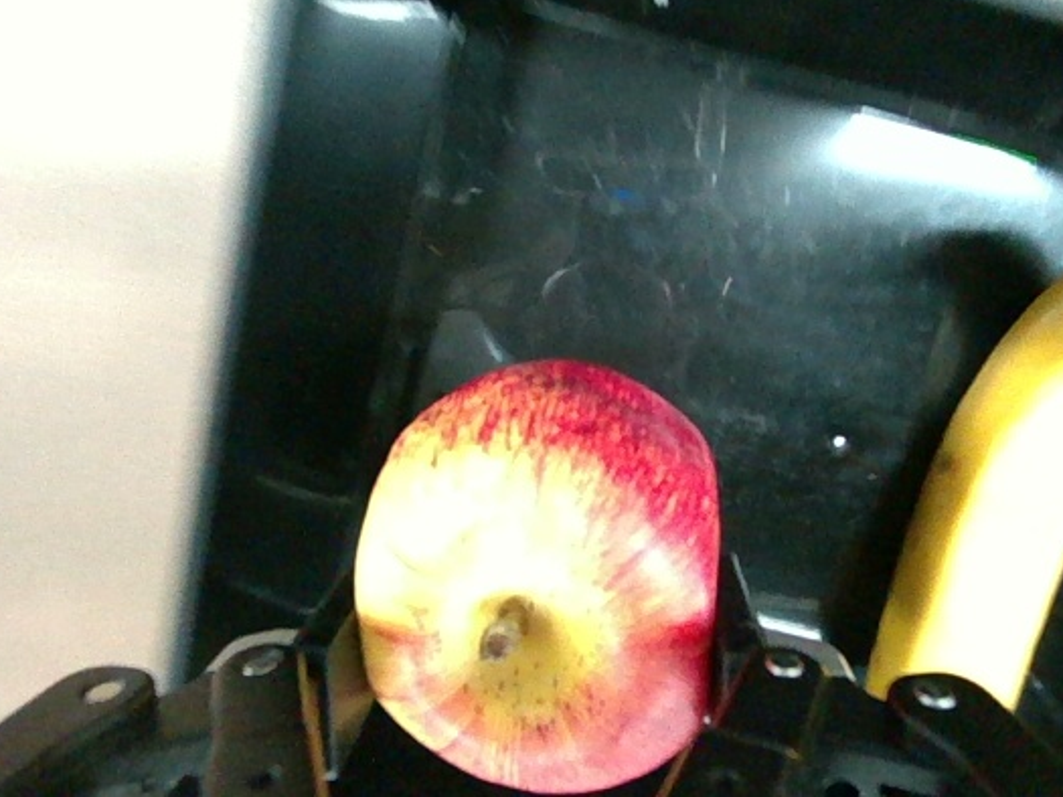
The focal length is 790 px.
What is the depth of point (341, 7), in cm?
16.7
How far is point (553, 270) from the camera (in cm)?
25.0
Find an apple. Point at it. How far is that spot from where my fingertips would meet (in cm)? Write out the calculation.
Where the fingertips would meet: at (544, 616), depth: about 16.4 cm
Apple: at (535, 569), depth: about 12.5 cm
Ahead = object depth - fingertip depth = 12.5 - 16.4 = -3.9 cm
Right of the fingertips: about 0.1 cm
Down from the fingertips: about -2.3 cm
Straight-line distance = sqrt(ahead^2 + right^2 + down^2) = sqrt((-3.9)^2 + 0.1^2 + (-2.3)^2) = 4.5 cm
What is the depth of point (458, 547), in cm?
12.5
